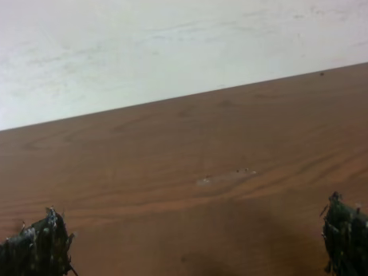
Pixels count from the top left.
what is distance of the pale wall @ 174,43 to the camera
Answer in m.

0.552 m

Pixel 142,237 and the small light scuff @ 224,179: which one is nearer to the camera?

pixel 142,237

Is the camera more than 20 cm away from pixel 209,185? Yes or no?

yes

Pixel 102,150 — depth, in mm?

475 mm

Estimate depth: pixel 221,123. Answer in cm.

47.8 cm

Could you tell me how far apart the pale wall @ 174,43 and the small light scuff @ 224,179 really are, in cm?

33.4 cm

